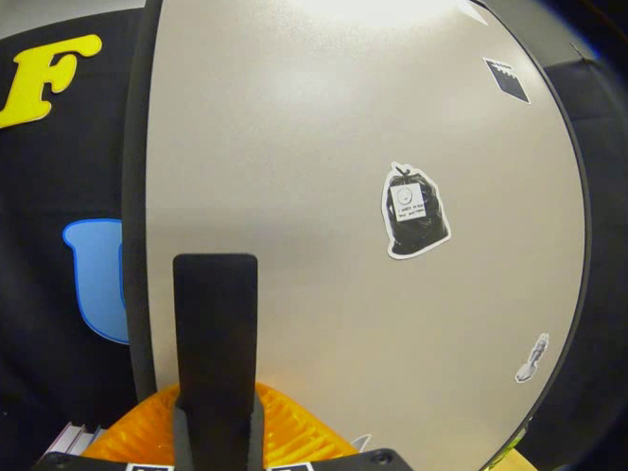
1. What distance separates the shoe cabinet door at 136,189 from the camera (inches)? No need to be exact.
5 inches
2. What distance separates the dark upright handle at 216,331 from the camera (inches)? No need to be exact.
4 inches
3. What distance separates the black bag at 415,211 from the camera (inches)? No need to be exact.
6 inches
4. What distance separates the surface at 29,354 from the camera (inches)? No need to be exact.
16 inches
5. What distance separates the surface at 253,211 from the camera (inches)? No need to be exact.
6 inches
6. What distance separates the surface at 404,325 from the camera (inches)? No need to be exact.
6 inches
